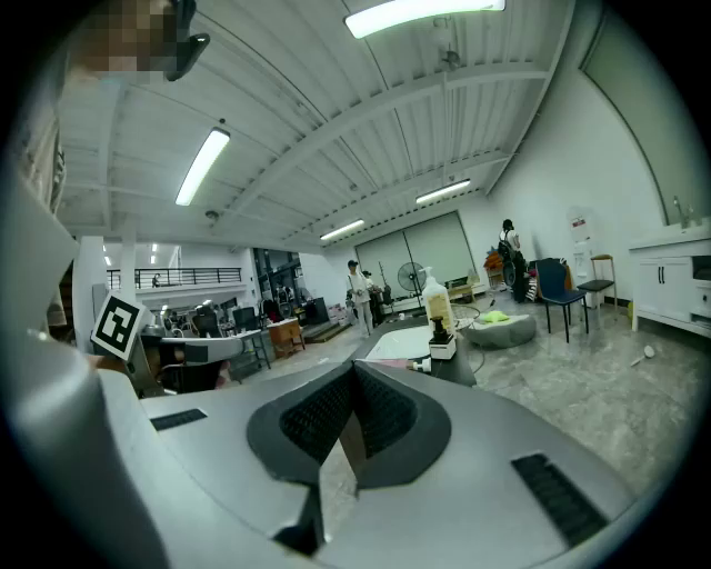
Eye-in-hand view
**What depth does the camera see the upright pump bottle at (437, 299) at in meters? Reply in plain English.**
Looks like 0.63 m.

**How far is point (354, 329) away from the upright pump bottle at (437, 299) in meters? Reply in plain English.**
Close to 4.20 m.

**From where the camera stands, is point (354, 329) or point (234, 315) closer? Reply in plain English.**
Point (234, 315) sits closer.

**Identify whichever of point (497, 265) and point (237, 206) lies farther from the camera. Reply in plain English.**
Point (497, 265), by depth.

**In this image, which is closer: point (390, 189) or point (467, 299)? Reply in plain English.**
Point (390, 189) is in front.

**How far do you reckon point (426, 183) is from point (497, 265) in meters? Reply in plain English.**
Roughly 2.79 m.

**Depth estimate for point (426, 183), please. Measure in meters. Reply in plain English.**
Depth: 3.07 m.

